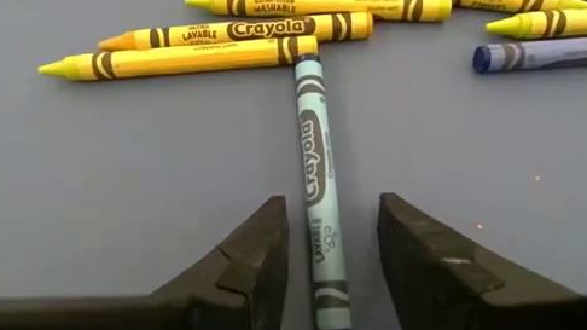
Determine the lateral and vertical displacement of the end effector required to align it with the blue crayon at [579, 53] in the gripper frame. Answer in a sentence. Aligning the claw with the blue crayon at [579, 53] in the gripper's frame takes 7.9 centimeters right and 4.2 centimeters up.
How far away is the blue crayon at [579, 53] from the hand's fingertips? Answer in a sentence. The distance from the fingertips to the blue crayon at [579, 53] is 9.5 centimeters.
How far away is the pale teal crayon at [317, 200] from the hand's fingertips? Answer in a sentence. The distance from the fingertips to the pale teal crayon at [317, 200] is 0.7 centimeters.
